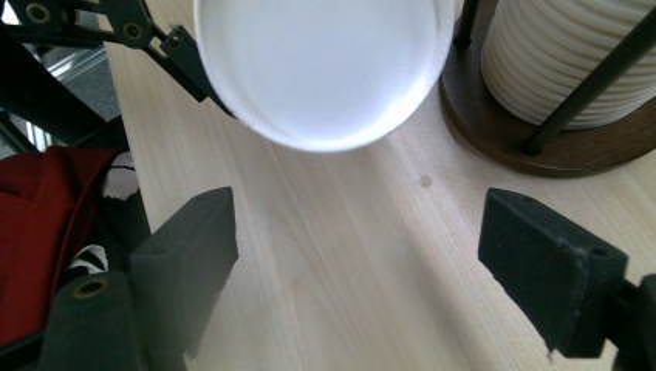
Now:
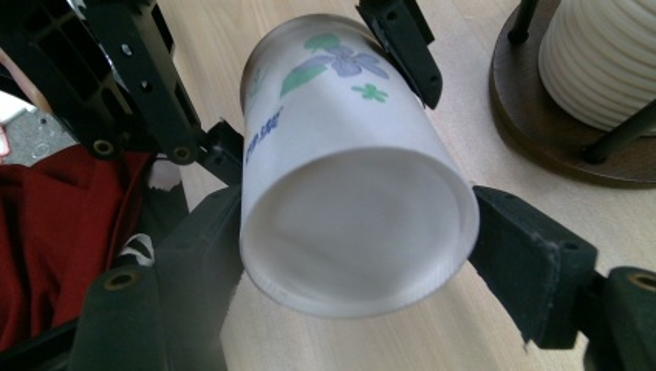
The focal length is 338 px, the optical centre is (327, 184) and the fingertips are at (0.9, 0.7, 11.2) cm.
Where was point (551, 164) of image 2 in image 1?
[495, 157]
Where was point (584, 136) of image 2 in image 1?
[521, 131]
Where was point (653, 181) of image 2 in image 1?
[580, 169]
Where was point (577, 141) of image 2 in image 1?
[516, 135]
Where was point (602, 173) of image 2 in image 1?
[538, 164]
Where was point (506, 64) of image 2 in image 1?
[453, 66]
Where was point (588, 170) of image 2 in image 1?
[526, 161]
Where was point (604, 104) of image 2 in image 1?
[536, 99]
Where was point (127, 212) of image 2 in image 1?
[78, 222]
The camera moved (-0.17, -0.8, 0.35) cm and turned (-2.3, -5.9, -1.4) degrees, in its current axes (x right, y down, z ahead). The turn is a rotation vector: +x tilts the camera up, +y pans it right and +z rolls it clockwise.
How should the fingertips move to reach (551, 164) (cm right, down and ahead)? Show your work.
In image 1: (495, 157)
Lens distortion: small
Corrected for the turn = (495, 157) rotated by (2.3, 5.9, 1.4) degrees = (543, 146)
Disparity in y = 146 - 164 = -18 px
Pixels from centre = 146 - 184 = -38 px
Depth = (focal length × move down - pixels from centre × move ahead) / disparity = (338 × (-0.8) - (-38) × 0.35) / (-18) = (-270.4 - (-13.3)) / (-18) = -257.1 / (-18) = 14.3 cm
Right of the camera = (x - centre x) × depth / focal length = (551 - 327) × 14.3 / 338 = 9.5 cm
Down from the camera = (y - centre y) × depth / focal length = (164 - 184) × 14.3 / 338 = -0.8 cm
From the fingertips = (right, down, depth) - fingertips = (9.5, -0.8, 14.3) - (0.9, 0.7, 11.2) = (8.6, -1.5, 3.1) cm
Between the fingers? no
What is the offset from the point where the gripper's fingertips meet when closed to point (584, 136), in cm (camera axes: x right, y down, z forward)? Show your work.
In image 1: (521, 131)
Lens distortion: small
Corrected for the turn = (521, 131) rotated by (2.3, 5.9, 1.4) degrees = (574, 118)
Disparity in y = 118 - 136 = -18 px
Pixels from centre = 118 - 184 = -66 px
Depth = (focal length × move down - pixels from centre × move ahead) / disparity = (338 × (-0.8) - (-66) × 0.35) / (-18) = (-270.4 - (-23.1)) / (-18) = -247.3 / (-18) = 13.7 cm
Right of the camera = (x - centre x) × depth / focal length = (584 - 327) × 13.7 / 338 = 10.4 cm
Down from the camera = (y - centre y) × depth / focal length = (136 - 184) × 13.7 / 338 = -1.9 cm
From the fingertips = (right, down, depth) - fingertips = (10.4, -1.9, 13.7) - (0.9, 0.7, 11.2) = (9.5, -2.6, 2.5) cm
Between the fingers? no
